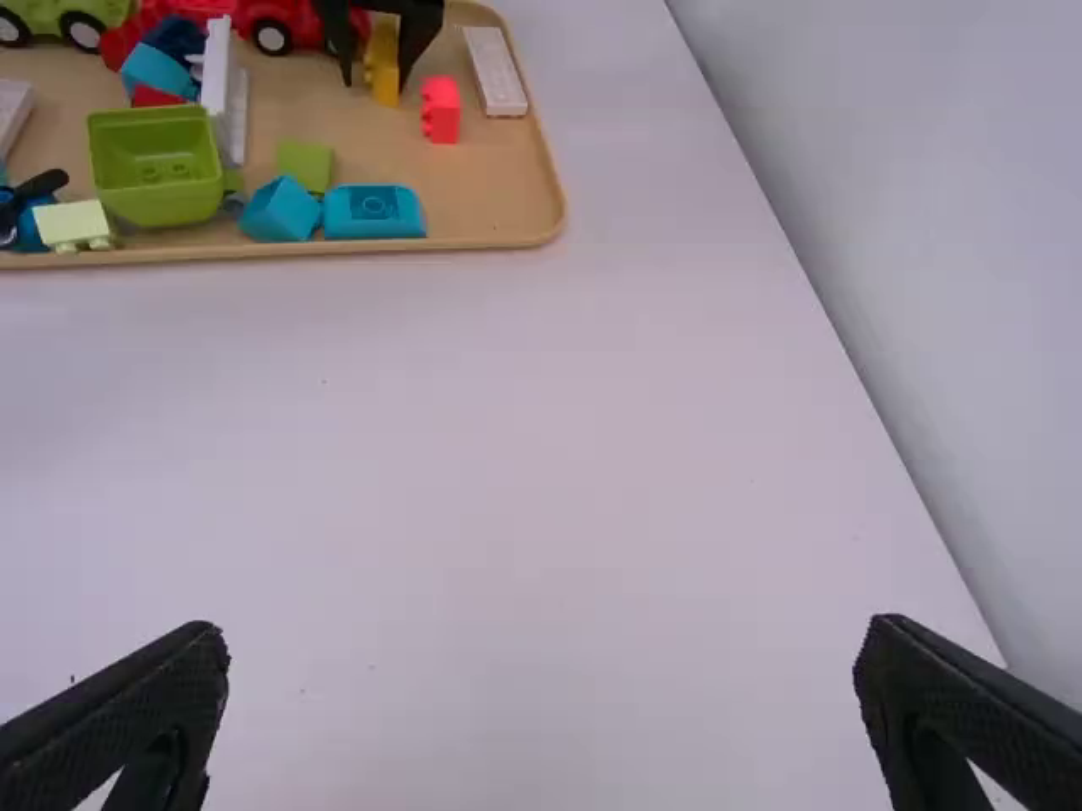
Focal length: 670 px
Viewed in portrait after a clockwise quarter-turn, does the turquoise block at (x=359, y=212) lie toward the top or bottom? Answer: Top.
Of the right or left border of the picture, which does the turquoise block at (x=359, y=212) sit nearer to? Answer: Left.
Should a planner that only sees the left half of the picture be able to grasp the green plastic box at (x=156, y=161)? Answer: Yes.
Suppose the photo is turned upside down. Does the turquoise block at (x=359, y=212) end up nearer the bottom than the yellow block at (x=381, y=54)? Answer: No.
